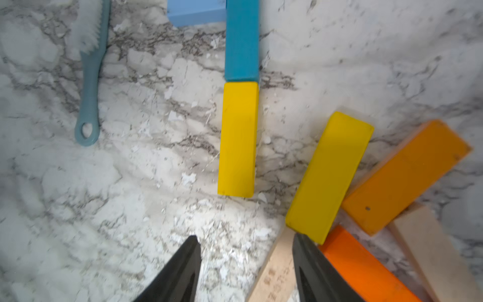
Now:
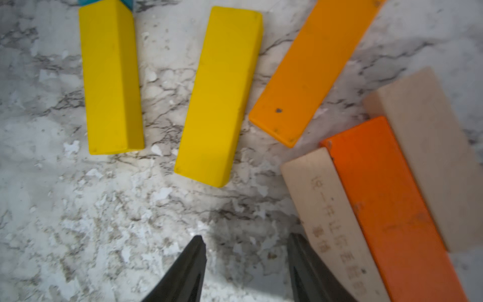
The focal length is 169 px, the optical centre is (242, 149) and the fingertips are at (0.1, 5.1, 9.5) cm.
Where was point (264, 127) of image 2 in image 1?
[354, 216]
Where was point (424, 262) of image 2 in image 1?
out of view
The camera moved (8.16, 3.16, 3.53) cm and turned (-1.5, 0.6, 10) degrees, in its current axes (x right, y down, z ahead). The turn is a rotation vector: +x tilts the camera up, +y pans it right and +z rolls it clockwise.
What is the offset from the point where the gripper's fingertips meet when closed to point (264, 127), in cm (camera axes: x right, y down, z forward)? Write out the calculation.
In image 1: (354, 216)
Lens distortion: small
With the camera's turn undone = (354, 216) rotated by (1.5, -0.6, -10) degrees = (360, 191)
Disparity in x = 360 - 264 = 96 px
Pixels from centre = 360 - 242 = 118 px
Depth = (focal length · move right - pixels from centre · move ahead) / disparity = (169 · 8.16 - 118 · 3.53) / 96 = (1379.04 - 416.54) / 96 = 962.5 / 96 = 10.0 cm
Right of the camera = (x - centre x) · depth / focal length = (264 - 242) · 10.0 / 169 = 1.3 cm
Down from the camera = (y - centre y) · depth / focal length = (127 - 149) · 10.0 / 169 = -1.3 cm
Offset = (right, down, depth) - fingertips = (1.3, -1.3, 10.0) - (0.1, 5.1, 9.5) = (1.2, -6.4, 0.5) cm
If I closed now, would that point be between the fingertips? no
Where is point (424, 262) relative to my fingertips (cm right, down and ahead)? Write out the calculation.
In image 1: out of view, so can't triangulate
Depth by eye ≈ 7.5 cm
Right of the camera ≈ 8.1 cm
Down from the camera ≈ 4.7 cm
Offset = (right, down, depth) - fingertips = (8.1, 4.7, 7.5) - (0.1, 5.1, 9.5) = (8.0, -0.4, -2.0) cm
If I closed now, would that point be between the fingertips? no
